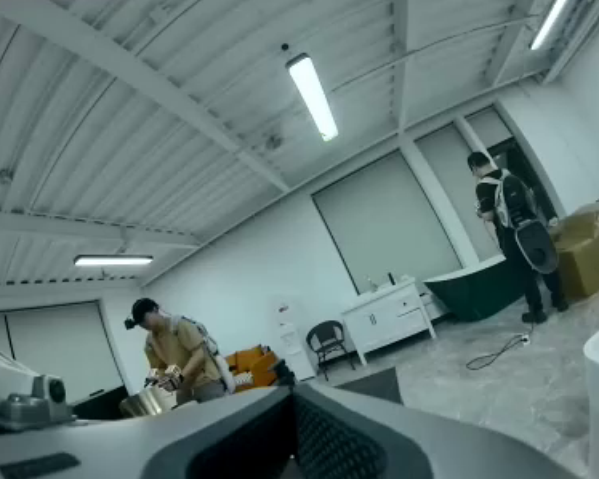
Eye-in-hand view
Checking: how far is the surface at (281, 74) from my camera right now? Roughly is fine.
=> Approx. 1.98 m.
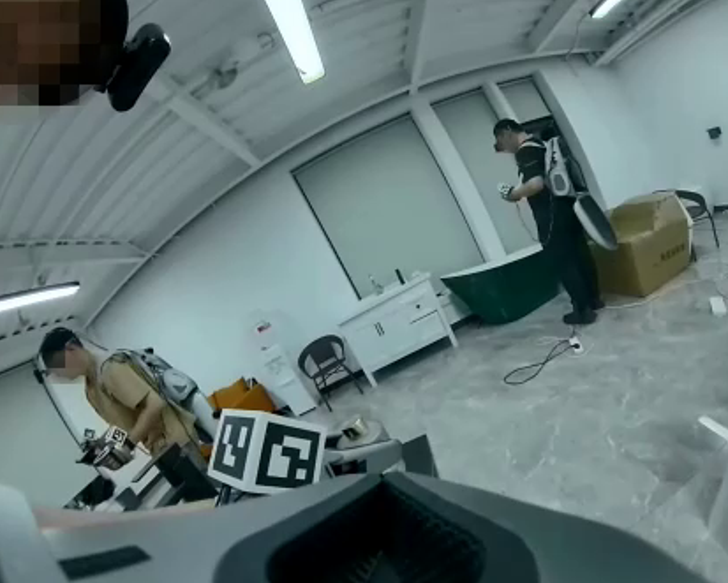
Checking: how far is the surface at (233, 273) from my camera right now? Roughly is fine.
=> Approx. 3.17 m.
